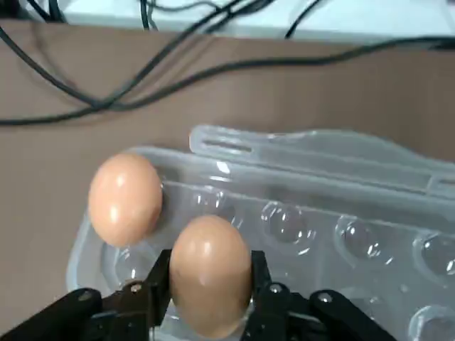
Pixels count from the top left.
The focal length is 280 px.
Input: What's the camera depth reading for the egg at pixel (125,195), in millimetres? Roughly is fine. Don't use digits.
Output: One hundred sixty millimetres.
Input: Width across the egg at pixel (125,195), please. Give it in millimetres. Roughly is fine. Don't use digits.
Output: Forty-three millimetres.
